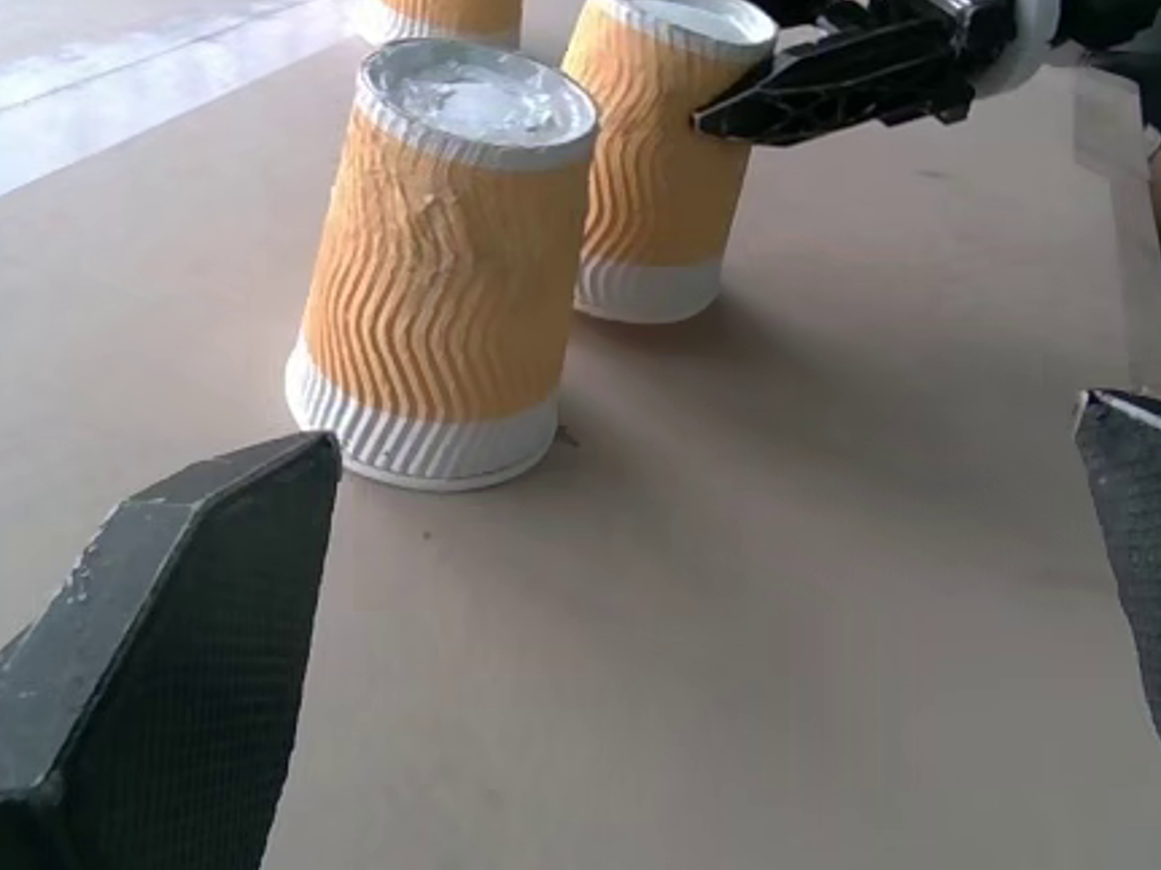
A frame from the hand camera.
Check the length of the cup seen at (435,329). Approximately 10.1 cm
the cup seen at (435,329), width Approximately 5.5 cm
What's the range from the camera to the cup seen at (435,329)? Approximately 22.6 cm
